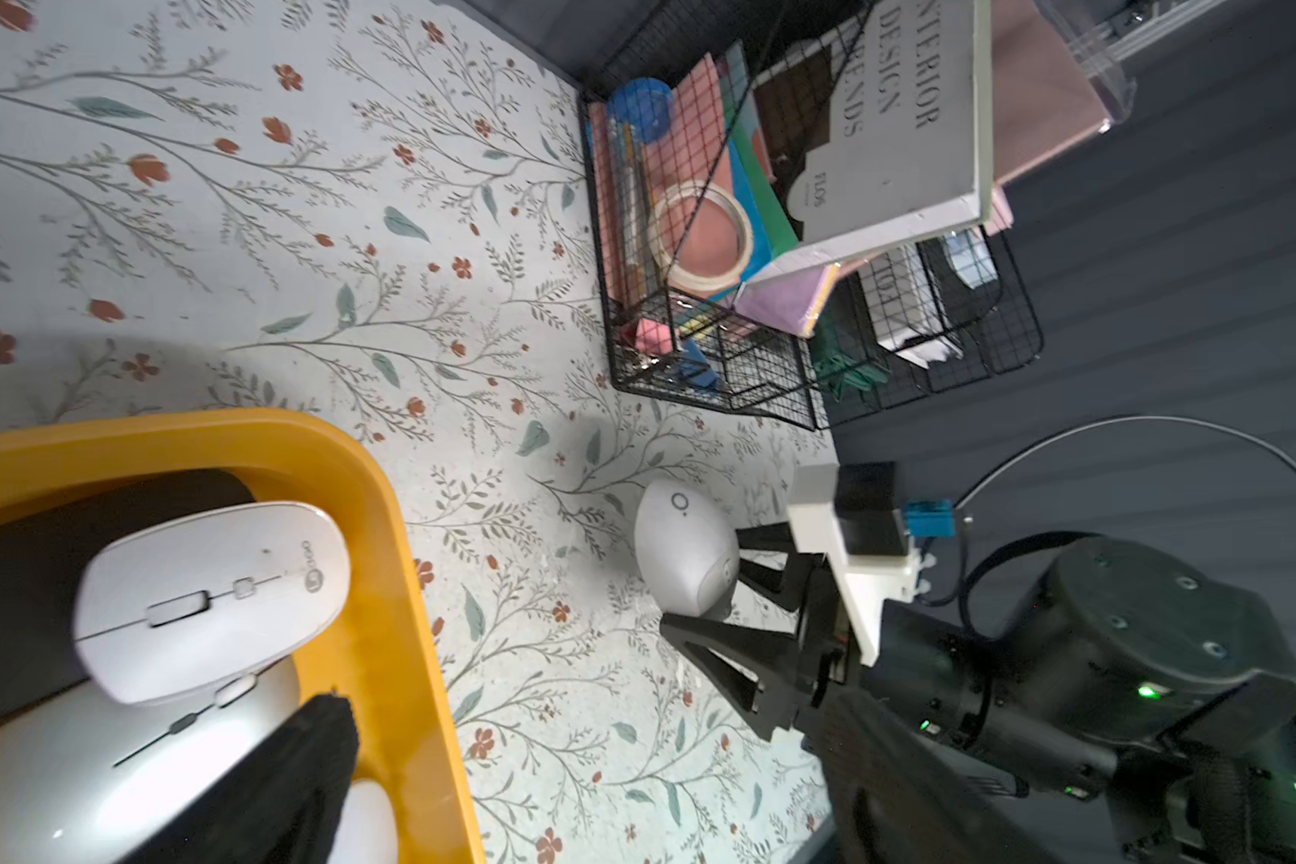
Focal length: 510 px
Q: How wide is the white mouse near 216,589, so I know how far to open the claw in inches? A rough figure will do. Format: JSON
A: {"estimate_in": 2}
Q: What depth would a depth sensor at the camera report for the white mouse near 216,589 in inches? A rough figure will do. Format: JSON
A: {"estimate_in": 7}
